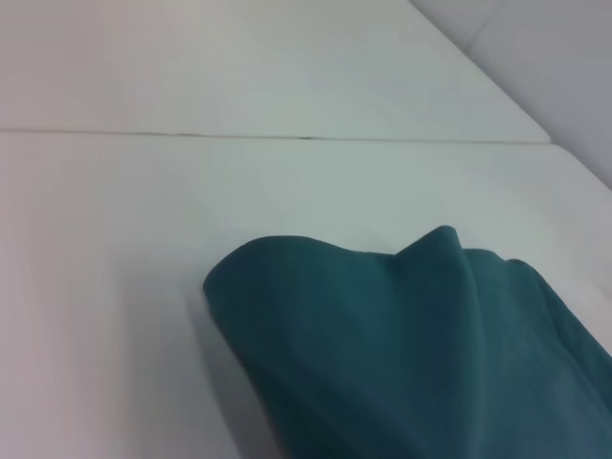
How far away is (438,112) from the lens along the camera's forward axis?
24.74 inches

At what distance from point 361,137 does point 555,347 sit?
0.222m

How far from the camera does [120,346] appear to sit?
0.240 m

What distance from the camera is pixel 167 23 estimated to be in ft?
1.530

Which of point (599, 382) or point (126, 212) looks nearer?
point (126, 212)

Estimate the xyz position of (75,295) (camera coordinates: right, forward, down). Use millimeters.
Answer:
(-95, 247, 26)

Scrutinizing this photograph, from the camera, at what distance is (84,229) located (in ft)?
0.905

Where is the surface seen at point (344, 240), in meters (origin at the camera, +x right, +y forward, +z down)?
(0.029, 0.371, 0.004)

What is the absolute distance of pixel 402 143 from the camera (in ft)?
1.718

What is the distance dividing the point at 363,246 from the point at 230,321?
137 mm

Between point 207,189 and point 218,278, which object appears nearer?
point 218,278

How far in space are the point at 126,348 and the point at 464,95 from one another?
58.8cm

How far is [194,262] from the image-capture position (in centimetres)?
29.4

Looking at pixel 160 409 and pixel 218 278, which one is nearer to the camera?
pixel 160 409

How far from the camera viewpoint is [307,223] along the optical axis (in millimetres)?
366

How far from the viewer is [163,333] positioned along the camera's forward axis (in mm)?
255

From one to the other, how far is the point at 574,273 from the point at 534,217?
0.068 m
